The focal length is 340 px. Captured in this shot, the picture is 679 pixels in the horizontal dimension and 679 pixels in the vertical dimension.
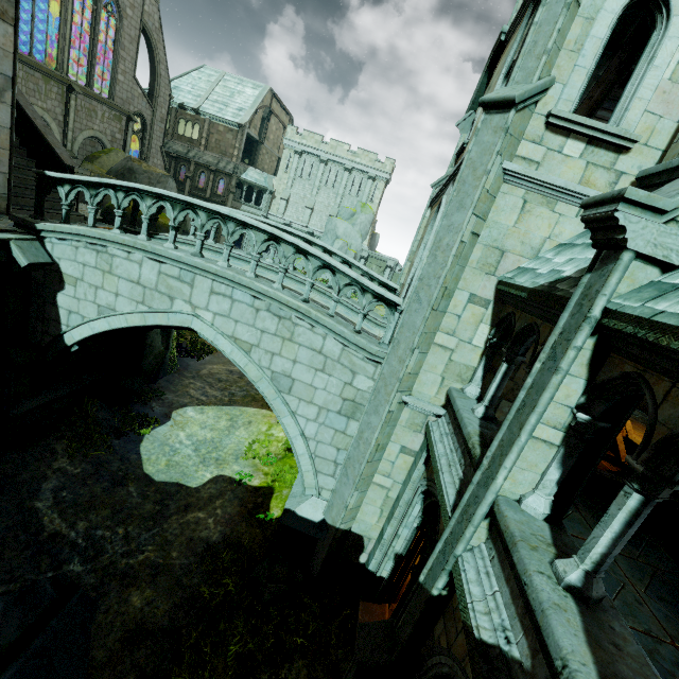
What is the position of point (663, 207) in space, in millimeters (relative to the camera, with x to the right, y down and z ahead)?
(2719, -1108, 2848)

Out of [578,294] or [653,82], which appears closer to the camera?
[578,294]

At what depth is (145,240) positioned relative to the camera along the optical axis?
783 cm

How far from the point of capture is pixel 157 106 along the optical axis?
107 ft

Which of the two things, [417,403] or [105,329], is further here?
[105,329]

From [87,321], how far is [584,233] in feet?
35.5

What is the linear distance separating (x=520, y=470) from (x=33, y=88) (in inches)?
1345

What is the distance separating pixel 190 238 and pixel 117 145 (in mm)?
27982

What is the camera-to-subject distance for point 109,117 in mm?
28297

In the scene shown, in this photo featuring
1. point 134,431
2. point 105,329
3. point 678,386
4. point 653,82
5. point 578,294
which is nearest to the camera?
point 678,386

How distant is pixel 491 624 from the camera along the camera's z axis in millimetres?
3297

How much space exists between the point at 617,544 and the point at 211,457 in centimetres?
1155

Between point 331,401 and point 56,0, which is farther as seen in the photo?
point 56,0

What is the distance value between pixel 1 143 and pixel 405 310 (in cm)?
1031

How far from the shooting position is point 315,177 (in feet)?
140

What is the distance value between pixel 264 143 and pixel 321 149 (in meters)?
9.61

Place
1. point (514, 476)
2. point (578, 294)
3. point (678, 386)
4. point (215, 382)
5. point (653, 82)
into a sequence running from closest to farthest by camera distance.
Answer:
1. point (678, 386)
2. point (578, 294)
3. point (514, 476)
4. point (653, 82)
5. point (215, 382)

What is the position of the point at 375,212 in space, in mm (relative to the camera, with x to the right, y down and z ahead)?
(4472, -15953, 42719)

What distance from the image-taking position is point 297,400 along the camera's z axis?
810 centimetres

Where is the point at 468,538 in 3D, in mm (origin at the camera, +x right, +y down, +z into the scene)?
(1529, 2360, 4027)

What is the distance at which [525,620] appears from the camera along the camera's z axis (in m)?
3.02

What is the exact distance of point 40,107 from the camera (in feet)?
76.2

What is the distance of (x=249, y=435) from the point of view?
13.0m
